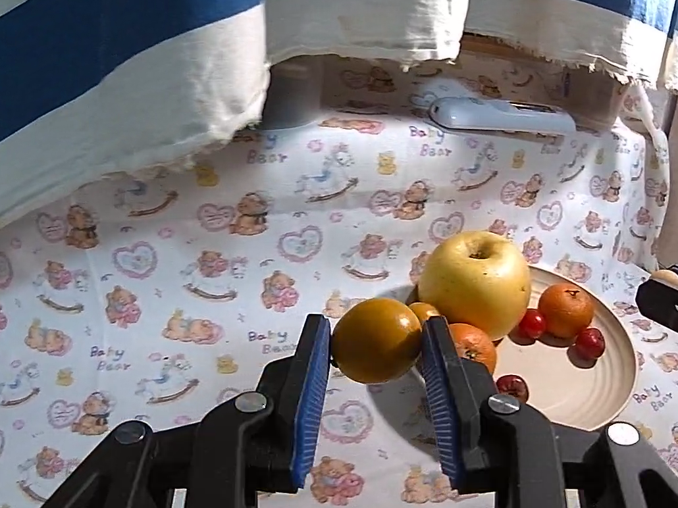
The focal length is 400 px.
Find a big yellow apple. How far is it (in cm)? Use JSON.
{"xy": [477, 277], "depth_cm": 26.4}
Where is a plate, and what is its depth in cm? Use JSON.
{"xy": [583, 396], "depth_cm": 25.2}
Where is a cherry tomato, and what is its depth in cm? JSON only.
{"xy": [532, 324], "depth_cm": 29.7}
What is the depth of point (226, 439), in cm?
6.6
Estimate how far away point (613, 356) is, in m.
0.275
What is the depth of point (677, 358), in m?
0.297
